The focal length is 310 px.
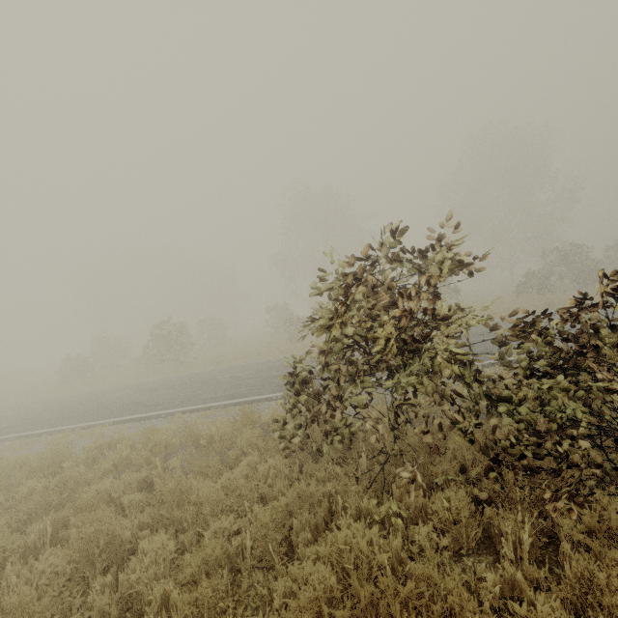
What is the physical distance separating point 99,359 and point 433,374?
3212 cm

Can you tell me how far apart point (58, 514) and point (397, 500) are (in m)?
5.26

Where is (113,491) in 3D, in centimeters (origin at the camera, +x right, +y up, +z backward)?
(-340, -316, -537)

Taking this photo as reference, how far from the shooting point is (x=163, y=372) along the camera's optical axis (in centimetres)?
2025

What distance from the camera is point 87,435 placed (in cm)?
954

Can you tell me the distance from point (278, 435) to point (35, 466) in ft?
18.7

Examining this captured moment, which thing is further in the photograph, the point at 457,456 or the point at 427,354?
the point at 457,456

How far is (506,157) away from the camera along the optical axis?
112 feet

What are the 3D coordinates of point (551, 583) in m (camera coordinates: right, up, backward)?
(2.21, -2.50, -2.81)

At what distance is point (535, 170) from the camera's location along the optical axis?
105ft

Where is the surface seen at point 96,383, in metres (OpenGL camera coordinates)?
(-14.76, -5.19, -21.42)

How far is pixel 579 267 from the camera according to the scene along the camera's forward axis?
2127cm

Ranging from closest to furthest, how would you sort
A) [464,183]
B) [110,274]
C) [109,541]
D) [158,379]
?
[109,541], [158,379], [464,183], [110,274]

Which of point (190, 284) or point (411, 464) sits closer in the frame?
point (411, 464)

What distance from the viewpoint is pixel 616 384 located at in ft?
8.78

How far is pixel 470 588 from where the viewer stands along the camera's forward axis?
2.92 metres

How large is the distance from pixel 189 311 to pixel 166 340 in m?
29.5

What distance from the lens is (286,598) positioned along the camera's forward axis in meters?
3.13

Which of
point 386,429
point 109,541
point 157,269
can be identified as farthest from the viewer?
point 157,269

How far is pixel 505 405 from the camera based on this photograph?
3.11 metres

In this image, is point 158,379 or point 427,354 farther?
point 158,379
